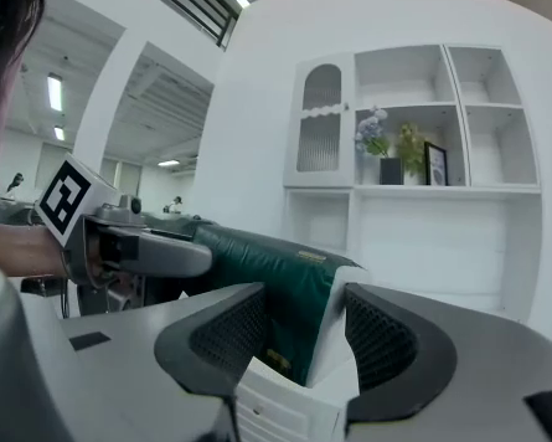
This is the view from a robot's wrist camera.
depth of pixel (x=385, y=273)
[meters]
0.771 meters
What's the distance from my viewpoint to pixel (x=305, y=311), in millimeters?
107 millimeters
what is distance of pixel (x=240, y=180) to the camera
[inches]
51.4 inches
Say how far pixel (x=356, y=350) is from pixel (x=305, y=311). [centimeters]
3.8 centimeters
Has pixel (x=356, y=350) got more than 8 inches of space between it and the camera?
nope
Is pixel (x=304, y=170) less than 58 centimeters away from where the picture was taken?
nope
